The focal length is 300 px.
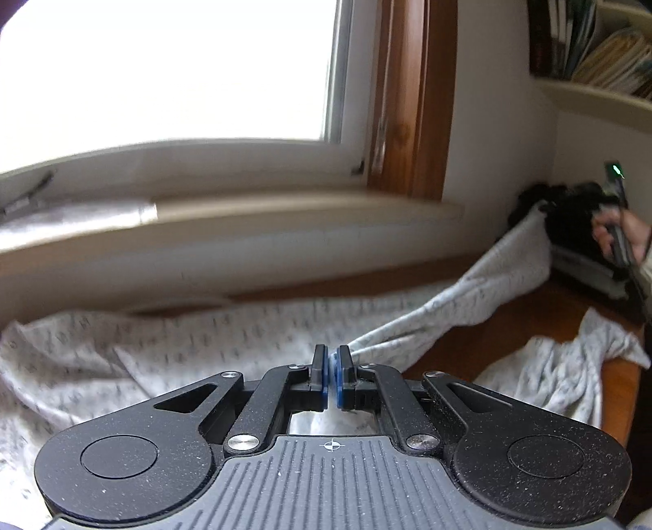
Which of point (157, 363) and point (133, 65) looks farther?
point (133, 65)

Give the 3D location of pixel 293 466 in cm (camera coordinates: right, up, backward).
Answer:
(-0.8, -3.7, -5.2)

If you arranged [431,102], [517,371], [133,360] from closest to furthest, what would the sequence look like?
[133,360]
[517,371]
[431,102]

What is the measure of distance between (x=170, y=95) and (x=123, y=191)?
0.479 ft

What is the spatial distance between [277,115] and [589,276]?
0.712 metres

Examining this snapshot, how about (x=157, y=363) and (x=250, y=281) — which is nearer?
(x=157, y=363)

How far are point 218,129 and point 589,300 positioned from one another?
2.443ft

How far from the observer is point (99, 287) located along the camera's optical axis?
25.5cm

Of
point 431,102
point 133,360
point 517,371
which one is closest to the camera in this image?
point 133,360

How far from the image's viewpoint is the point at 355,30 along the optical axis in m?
0.390

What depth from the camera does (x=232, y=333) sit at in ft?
0.899

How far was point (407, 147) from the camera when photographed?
1.408 feet

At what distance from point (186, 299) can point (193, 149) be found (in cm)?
19.7

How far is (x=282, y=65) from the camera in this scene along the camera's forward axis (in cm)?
38.4

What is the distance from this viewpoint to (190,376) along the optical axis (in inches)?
8.51

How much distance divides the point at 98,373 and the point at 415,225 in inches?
18.62

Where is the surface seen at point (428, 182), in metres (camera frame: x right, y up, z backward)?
(0.151, 0.147, -0.449)

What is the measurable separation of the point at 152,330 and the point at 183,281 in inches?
3.10

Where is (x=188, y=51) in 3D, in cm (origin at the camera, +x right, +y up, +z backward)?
(-20.0, 31.0, -30.2)

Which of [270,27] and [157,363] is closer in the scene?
[157,363]

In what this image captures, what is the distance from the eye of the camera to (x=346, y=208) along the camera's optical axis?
0.352 meters

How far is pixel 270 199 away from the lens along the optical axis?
0.356 m

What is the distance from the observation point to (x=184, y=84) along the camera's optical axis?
32.2 centimetres
